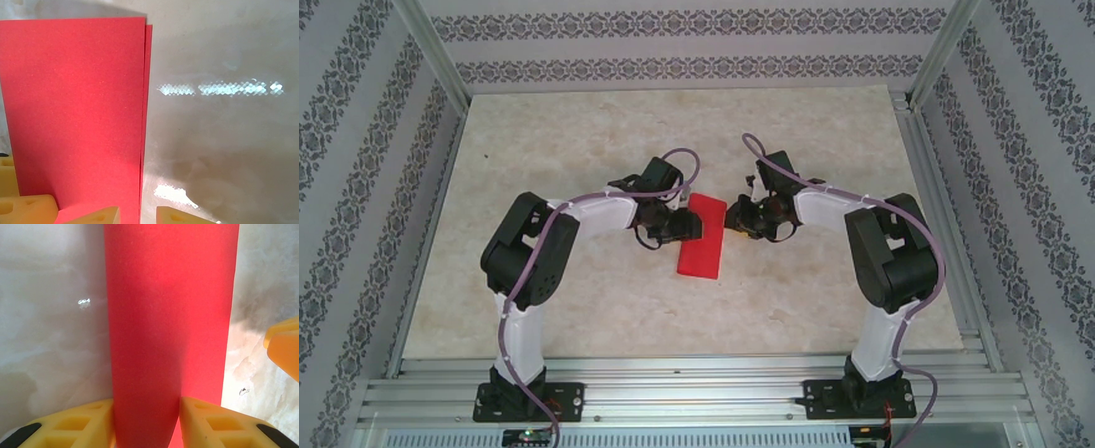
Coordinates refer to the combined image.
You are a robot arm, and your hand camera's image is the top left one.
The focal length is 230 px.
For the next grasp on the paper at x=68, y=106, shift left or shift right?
Left, as far as I can tell.
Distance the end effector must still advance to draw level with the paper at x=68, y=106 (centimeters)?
Around 3.4 centimeters forward.
